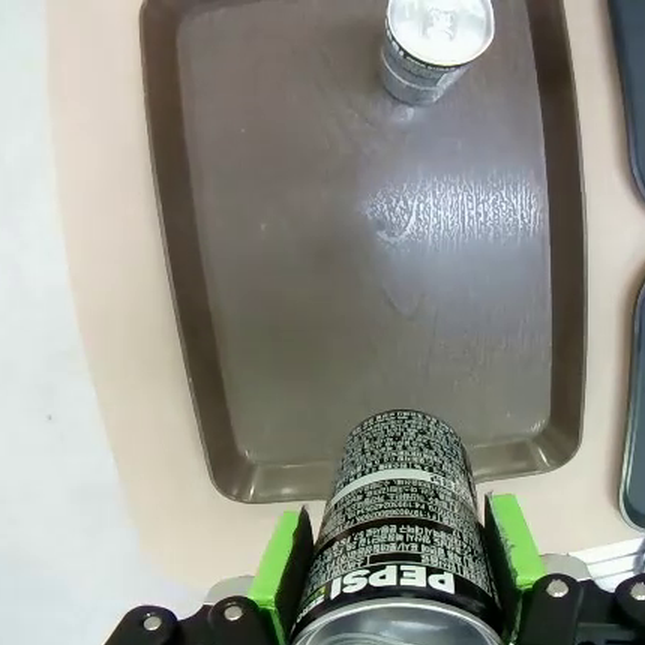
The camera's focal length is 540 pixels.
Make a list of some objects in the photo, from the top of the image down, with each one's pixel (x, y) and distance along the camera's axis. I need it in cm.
silver can: [429, 45]; 22.4 cm
brown tray: [341, 252]; 37.1 cm

